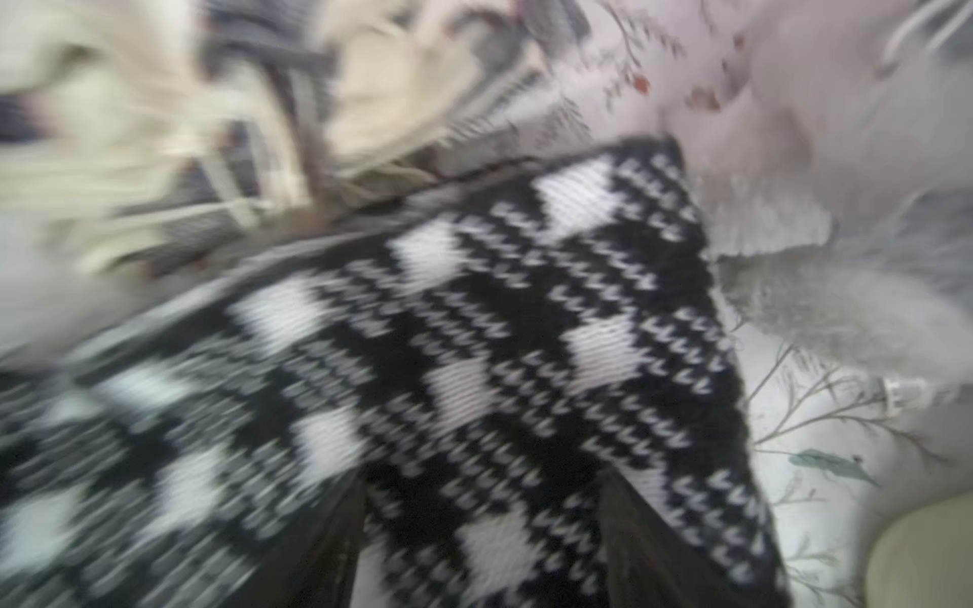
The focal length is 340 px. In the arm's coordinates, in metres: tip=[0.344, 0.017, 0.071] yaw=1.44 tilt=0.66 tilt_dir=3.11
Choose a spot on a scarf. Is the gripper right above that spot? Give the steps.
Scarf: at (474, 342)
Where the gripper would land: (484, 492)
Offset right in the image ~ -0.003 m
Offset up in the image ~ 0.039 m
Image right, in the arm's axes = (cos(yaw), sin(yaw)) = (cos(1.44), sin(1.44)) = (0.130, 0.991)
Image up, in the arm's axes = (-sin(yaw), cos(yaw)) = (-0.991, 0.130)
Move = offset right * image right + offset up * image up = -0.003 * (0.130, 0.991) + 0.039 * (-0.991, 0.130) = (-0.039, 0.002) m
New position = tip + move = (0.344, 0.017) + (-0.039, 0.002) = (0.305, 0.019) m
Length of the move = sqrt((-0.039)**2 + 0.002**2) = 0.039 m
Lined up (within 0.02 m)? 0.039 >= 0.02, so no
